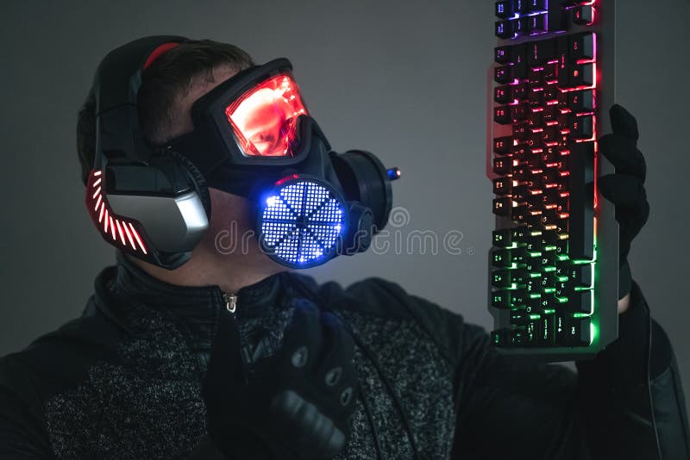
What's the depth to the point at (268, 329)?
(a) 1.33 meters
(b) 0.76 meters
a

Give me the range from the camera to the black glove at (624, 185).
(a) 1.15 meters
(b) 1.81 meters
a

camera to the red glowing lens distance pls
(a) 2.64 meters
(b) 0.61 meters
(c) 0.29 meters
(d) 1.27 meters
d

